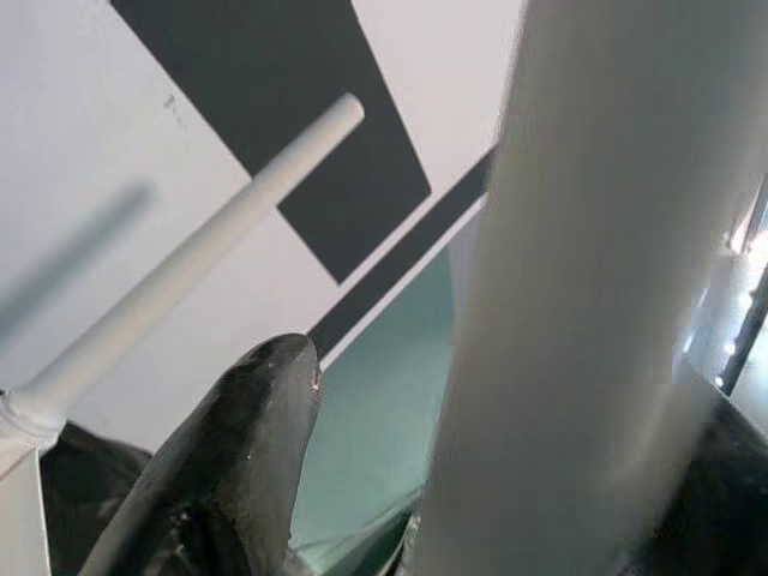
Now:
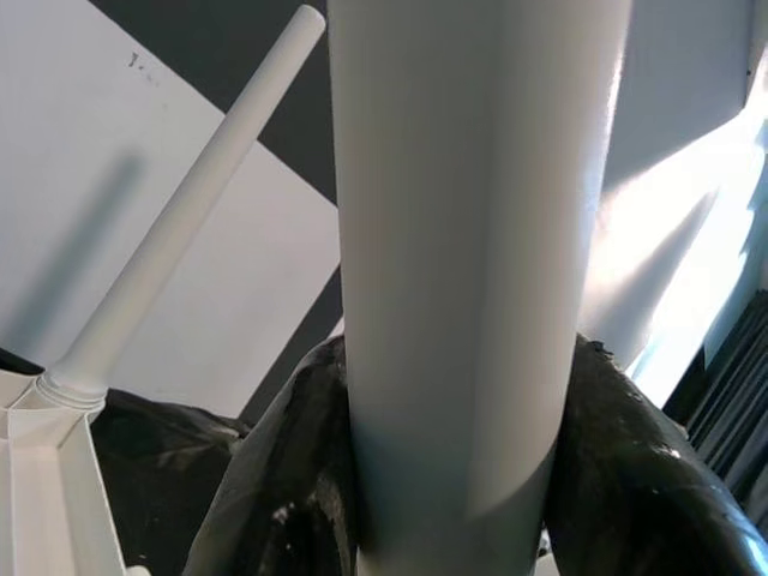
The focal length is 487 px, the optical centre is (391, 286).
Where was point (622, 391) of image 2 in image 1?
on the gripper
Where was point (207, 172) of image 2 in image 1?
[222, 223]
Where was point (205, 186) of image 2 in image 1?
[217, 236]
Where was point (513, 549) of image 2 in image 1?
on the gripper
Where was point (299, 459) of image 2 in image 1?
on the gripper
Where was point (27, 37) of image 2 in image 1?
[75, 64]
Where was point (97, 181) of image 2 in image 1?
[103, 207]
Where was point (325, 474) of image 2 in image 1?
on the gripper
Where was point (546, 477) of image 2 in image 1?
on the gripper
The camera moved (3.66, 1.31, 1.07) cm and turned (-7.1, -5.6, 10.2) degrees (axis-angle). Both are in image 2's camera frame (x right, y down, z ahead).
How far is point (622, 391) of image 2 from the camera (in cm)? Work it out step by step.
Match in image 1: it moves with the camera, so can't triangulate
Depth: about 6.6 cm
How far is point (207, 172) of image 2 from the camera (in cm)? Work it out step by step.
Match in image 1: (222, 223)
Lens distortion: small
Corrected for the turn = (222, 223) rotated by (7.1, 5.6, -10.2) degrees = (257, 190)
Shift in x = 257 - 207 = 50 px
Pixels from centre = 257 - 391 = -134 px
Depth = (focal length * move right - pixels from centre * move ahead) / shift = (487 * 3.66 - (-134) * 1.07) / 50 = (1782.42 - (-143.38)) / 50 = 1925.8 / 50 = 38.5 cm
